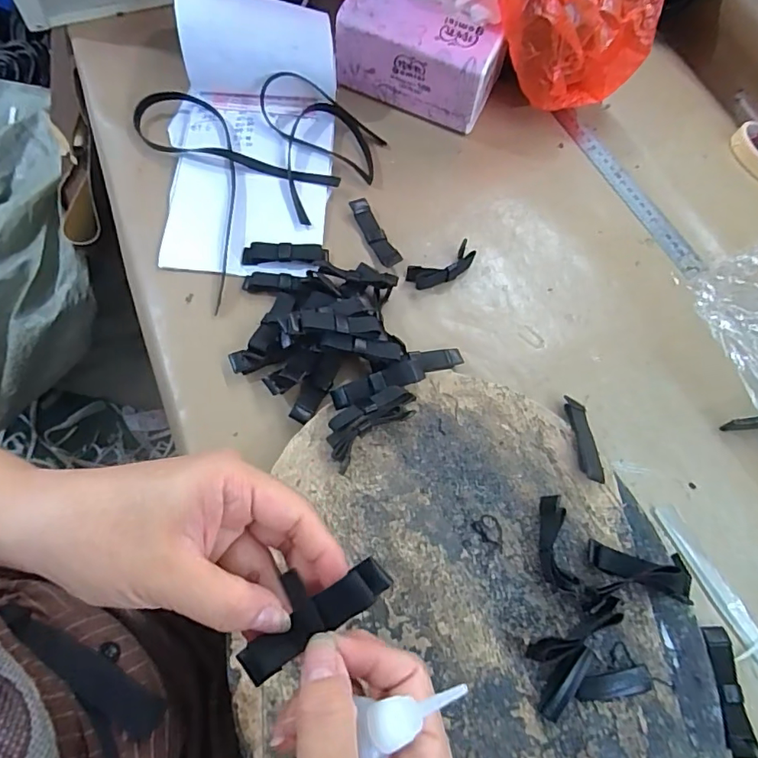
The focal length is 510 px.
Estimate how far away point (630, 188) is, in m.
0.488
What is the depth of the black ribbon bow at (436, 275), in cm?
43.3
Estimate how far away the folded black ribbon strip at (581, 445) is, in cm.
37.4
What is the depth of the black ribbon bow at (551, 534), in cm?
33.3
